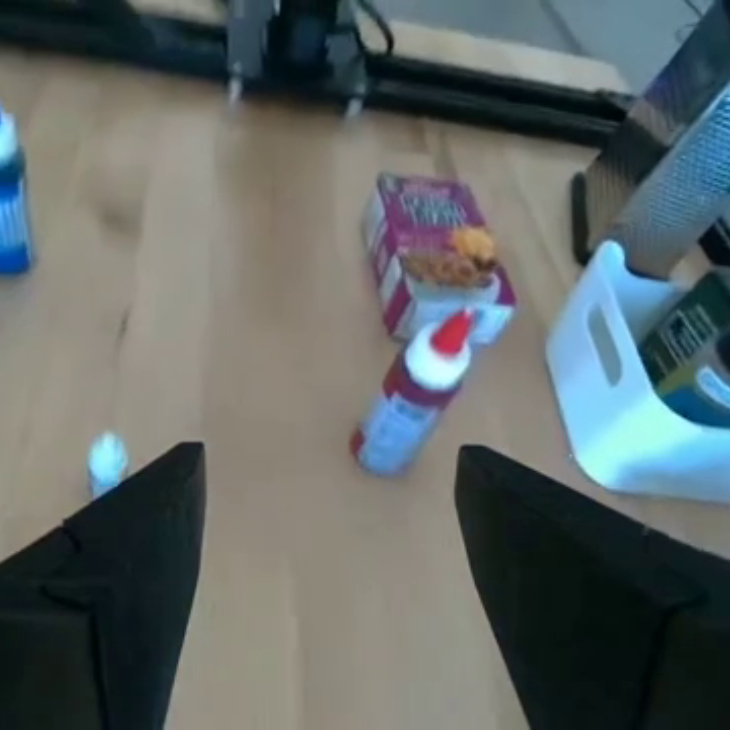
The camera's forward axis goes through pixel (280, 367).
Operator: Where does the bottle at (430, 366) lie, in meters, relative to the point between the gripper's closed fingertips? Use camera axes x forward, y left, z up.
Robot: (0.192, -0.060, 0.017)
